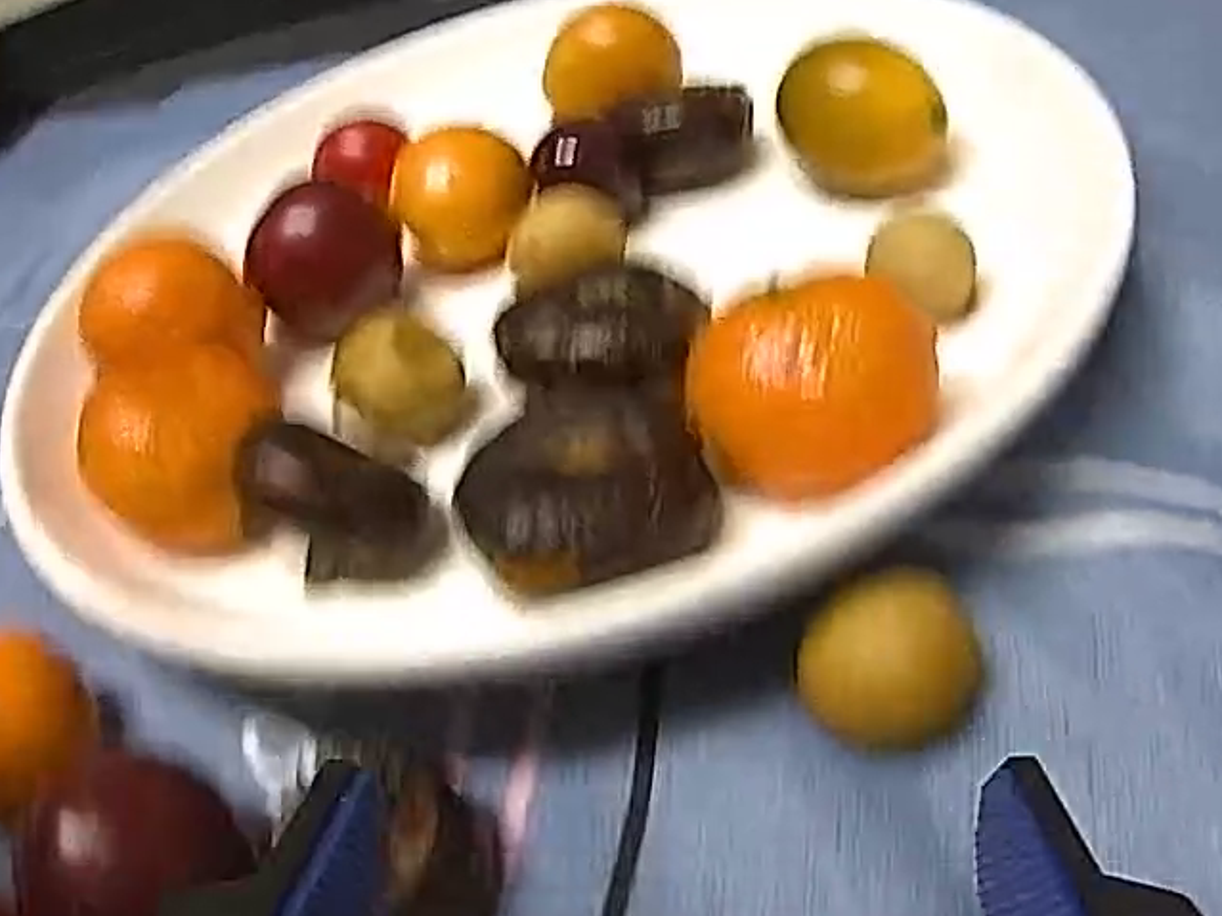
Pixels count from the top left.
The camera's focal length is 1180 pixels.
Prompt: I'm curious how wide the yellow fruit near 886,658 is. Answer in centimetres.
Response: Around 3 cm.

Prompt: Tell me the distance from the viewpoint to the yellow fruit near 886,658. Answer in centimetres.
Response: Around 17 cm.

